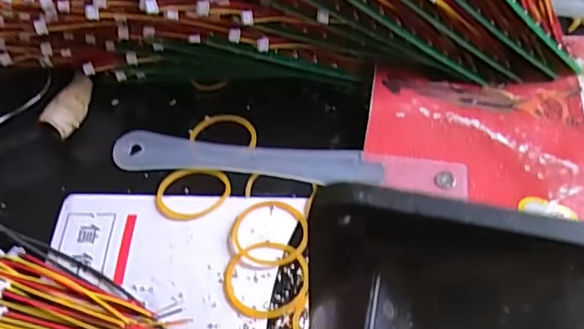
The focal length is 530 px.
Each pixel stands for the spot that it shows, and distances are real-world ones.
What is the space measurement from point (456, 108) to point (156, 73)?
0.147m

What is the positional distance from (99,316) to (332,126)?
12.8cm

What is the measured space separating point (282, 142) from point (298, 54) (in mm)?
43

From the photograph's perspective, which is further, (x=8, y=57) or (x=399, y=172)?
(x=8, y=57)

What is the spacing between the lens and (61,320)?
0.621 ft

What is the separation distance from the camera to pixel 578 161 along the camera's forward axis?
22.5cm

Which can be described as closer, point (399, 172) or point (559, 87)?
point (399, 172)

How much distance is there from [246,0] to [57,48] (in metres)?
0.093

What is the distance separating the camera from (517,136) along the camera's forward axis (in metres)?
0.232

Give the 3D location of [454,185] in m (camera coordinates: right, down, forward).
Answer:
(0.067, 0.009, 0.220)

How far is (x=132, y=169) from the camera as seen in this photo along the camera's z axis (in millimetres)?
237

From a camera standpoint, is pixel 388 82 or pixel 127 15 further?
pixel 388 82

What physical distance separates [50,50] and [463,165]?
0.195 m

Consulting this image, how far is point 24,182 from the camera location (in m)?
0.235

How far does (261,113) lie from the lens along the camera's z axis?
10.01 inches

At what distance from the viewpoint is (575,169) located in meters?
0.221

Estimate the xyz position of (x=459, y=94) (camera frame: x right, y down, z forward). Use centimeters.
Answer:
(7.8, -3.2, 24.8)

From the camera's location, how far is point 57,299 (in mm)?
194

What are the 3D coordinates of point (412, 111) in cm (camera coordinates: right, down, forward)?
(5.4, -2.4, 23.9)

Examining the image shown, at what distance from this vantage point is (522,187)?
8.60 inches
